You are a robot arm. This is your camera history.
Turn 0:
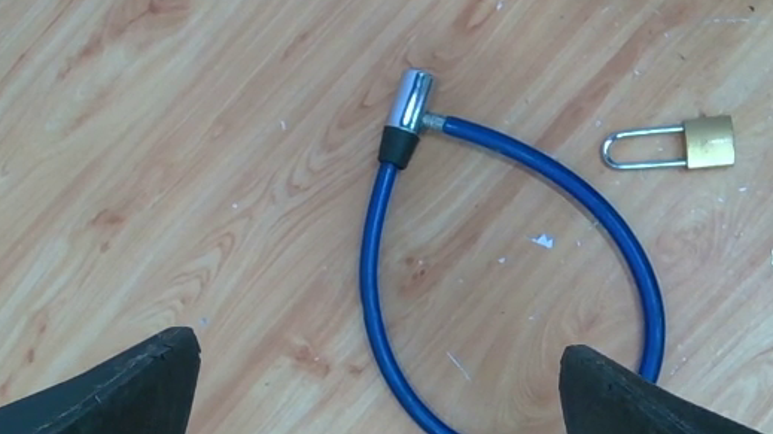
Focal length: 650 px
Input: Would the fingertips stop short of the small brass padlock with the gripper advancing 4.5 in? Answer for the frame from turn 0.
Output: yes
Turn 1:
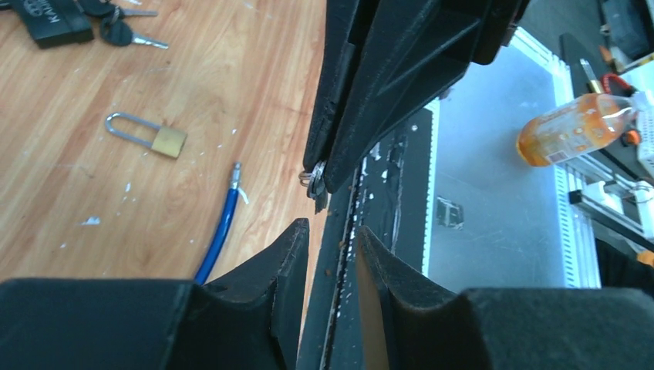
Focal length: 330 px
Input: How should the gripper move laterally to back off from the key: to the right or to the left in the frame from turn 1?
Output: right
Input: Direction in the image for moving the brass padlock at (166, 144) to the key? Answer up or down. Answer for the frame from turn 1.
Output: up
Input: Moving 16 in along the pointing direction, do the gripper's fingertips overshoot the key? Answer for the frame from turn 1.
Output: yes
